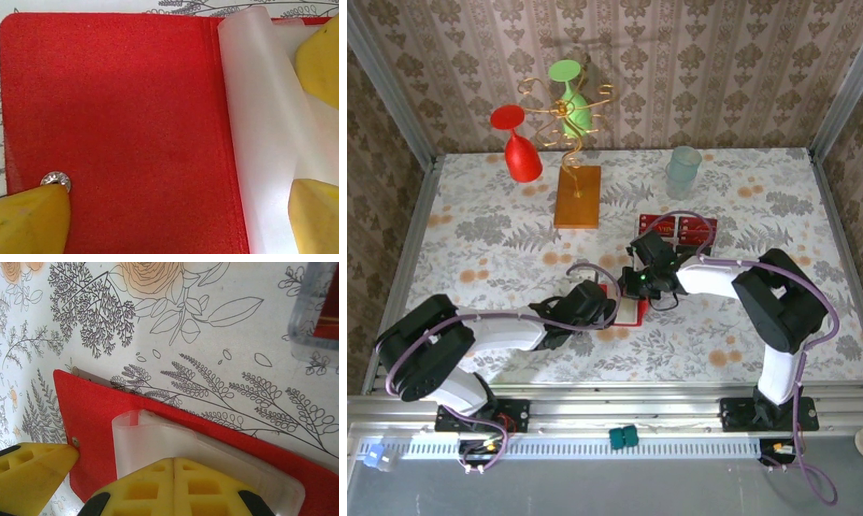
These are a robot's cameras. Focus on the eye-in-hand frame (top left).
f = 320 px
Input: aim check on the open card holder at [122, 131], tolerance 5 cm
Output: Yes
